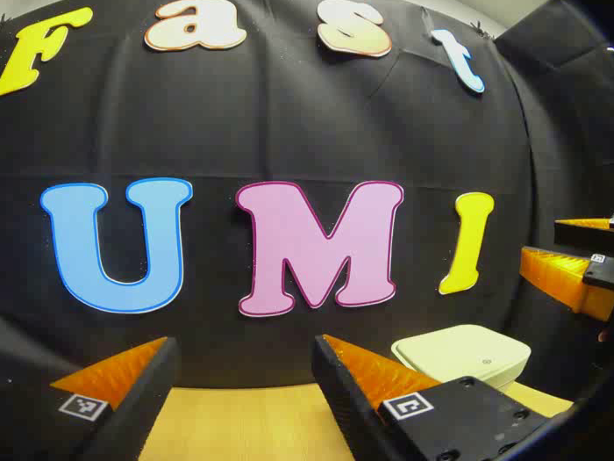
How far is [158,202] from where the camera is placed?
0.46 metres

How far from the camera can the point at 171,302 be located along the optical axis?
506 mm

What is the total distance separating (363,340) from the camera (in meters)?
0.61

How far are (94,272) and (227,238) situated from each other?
0.29m

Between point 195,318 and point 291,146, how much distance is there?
44.6 cm

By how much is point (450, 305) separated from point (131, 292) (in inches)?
30.72

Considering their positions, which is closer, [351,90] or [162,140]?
[162,140]

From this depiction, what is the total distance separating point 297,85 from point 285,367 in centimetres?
72.5

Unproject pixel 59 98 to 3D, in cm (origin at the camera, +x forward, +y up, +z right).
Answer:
(36.6, 33.1, -51.9)

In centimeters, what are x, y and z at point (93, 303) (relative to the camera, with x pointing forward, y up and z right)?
(44.2, -18.5, -43.0)

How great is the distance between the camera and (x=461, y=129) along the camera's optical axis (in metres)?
0.64

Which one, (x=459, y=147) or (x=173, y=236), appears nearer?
(x=173, y=236)

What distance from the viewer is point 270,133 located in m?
0.51

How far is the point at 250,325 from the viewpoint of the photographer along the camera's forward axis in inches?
22.24

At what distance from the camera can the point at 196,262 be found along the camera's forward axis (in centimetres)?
50.8

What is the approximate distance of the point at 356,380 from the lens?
3.56 inches

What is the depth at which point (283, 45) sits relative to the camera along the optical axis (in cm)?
50.5

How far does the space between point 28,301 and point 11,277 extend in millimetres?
75

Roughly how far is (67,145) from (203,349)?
586 millimetres

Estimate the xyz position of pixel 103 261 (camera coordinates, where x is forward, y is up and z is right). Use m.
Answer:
(0.440, -0.076, -0.391)
